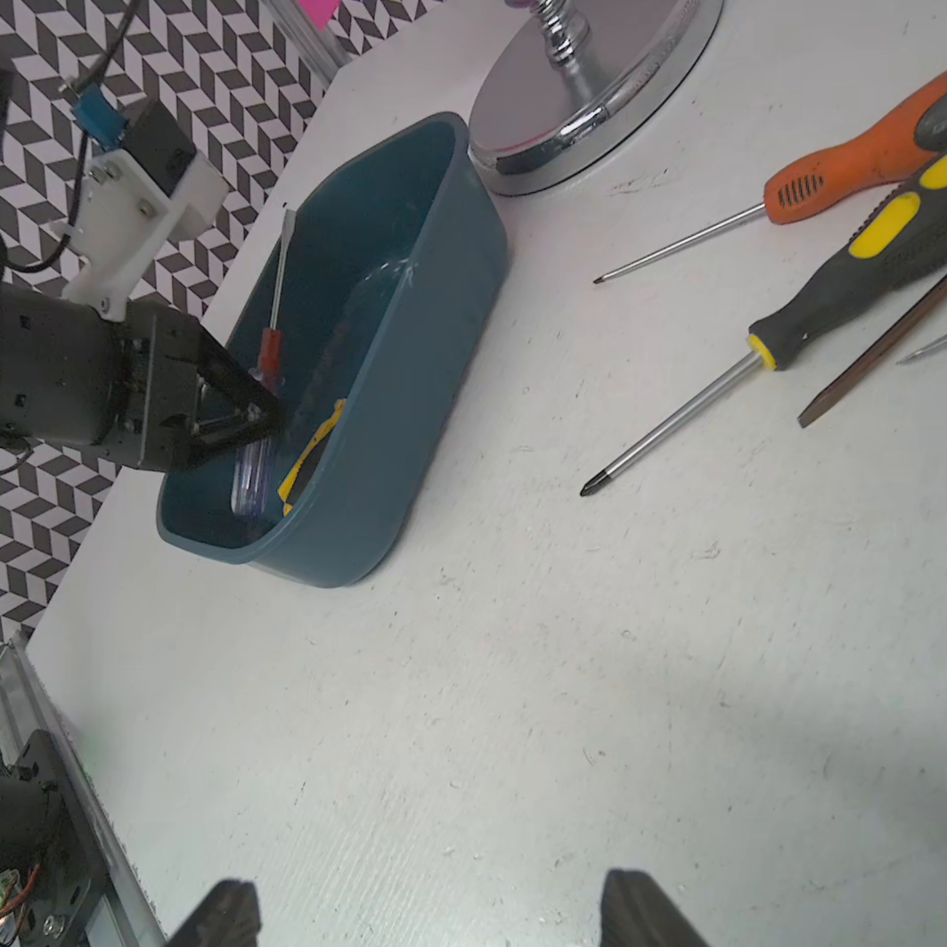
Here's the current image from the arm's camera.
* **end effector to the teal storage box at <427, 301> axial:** 22.5cm.
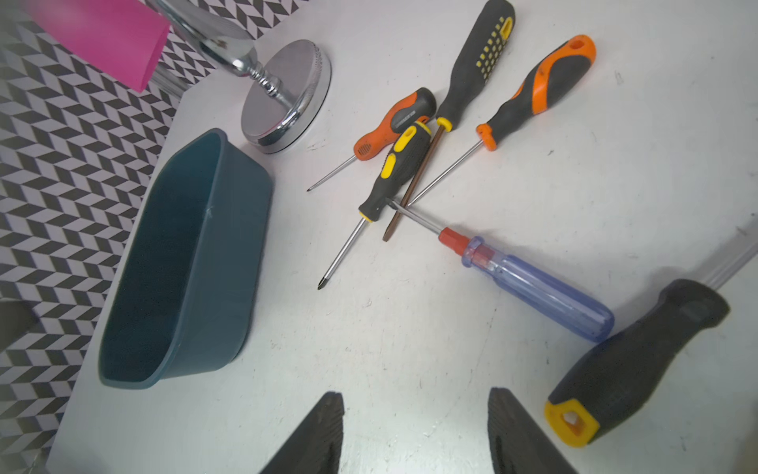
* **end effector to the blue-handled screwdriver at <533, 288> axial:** 5.4cm.
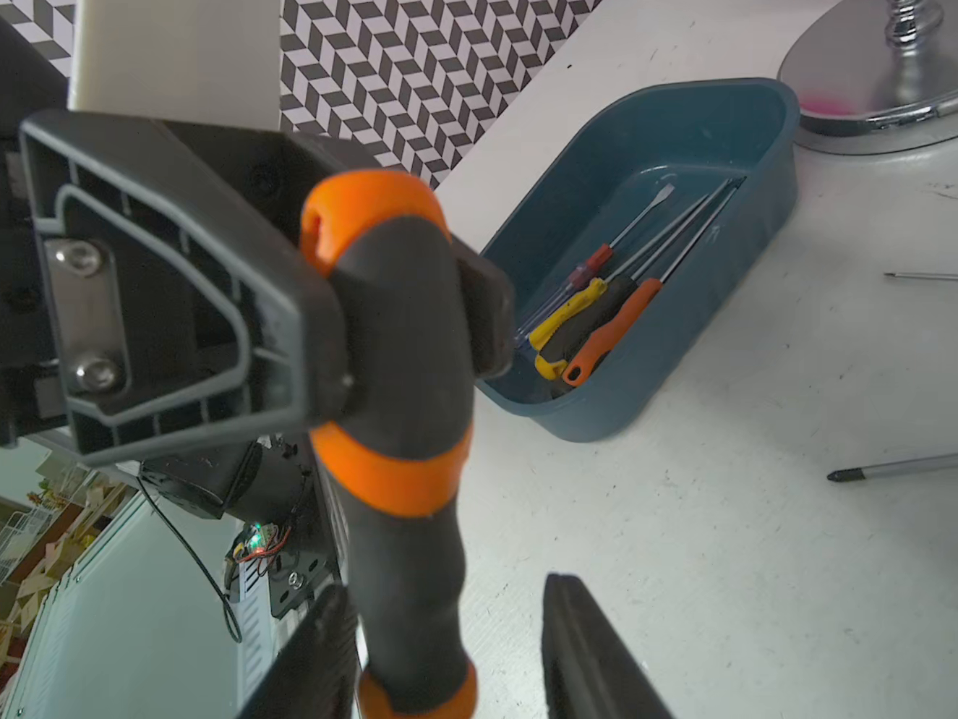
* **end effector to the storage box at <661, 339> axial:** 16.5cm.
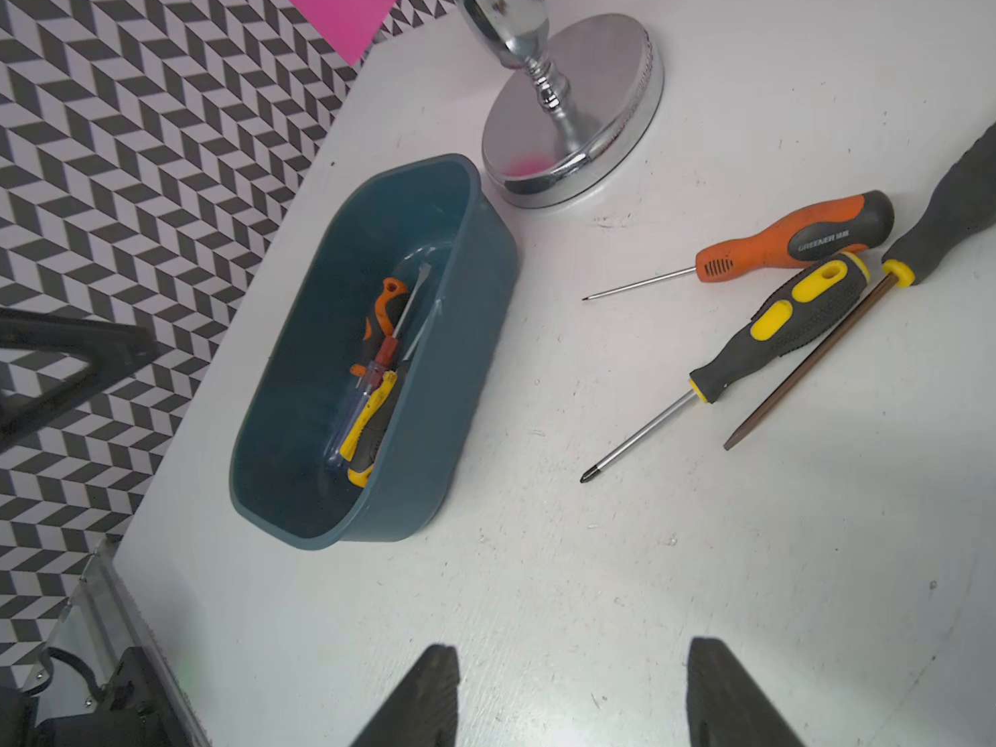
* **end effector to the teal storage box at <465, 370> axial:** 18.9cm.
